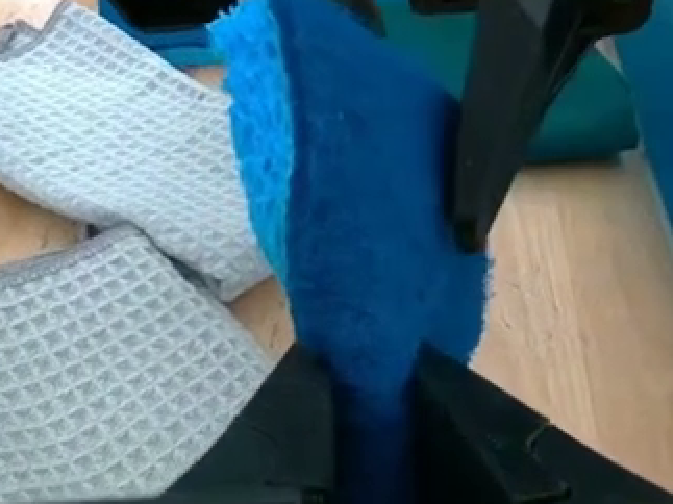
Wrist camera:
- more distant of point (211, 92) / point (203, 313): point (211, 92)
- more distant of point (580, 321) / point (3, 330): point (580, 321)
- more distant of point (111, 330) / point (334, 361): point (111, 330)
